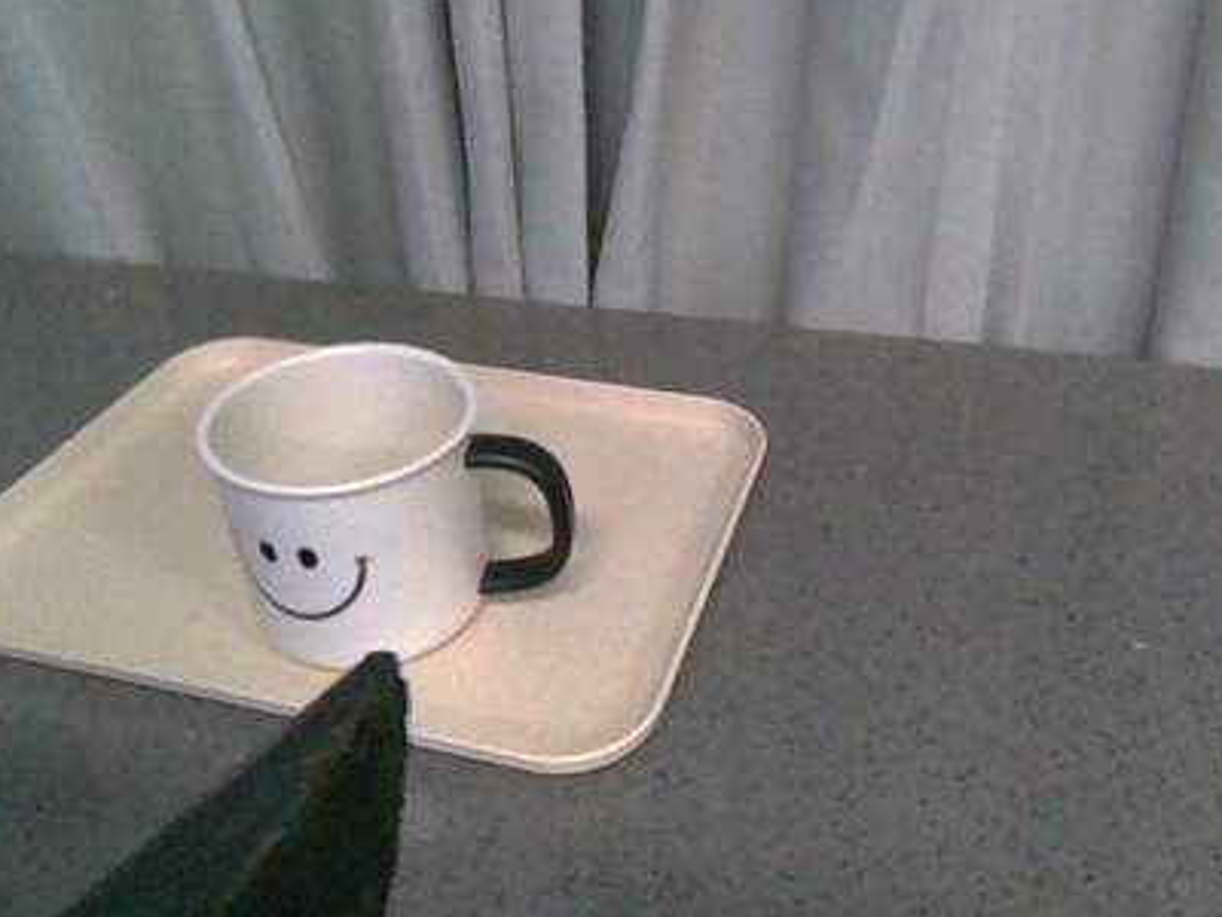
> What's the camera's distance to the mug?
48.1 cm
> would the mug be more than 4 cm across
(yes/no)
yes
